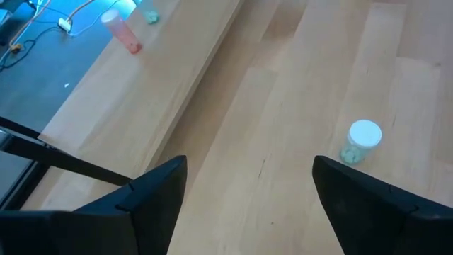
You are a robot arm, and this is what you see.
Operator: tcp to the pale green bottle at 361,142 along the approach axis, how far
Robot: 0.092 m
Operator: Is the pale green bottle at 361,142 located on the left relative to the gripper in this image?
Robot: no
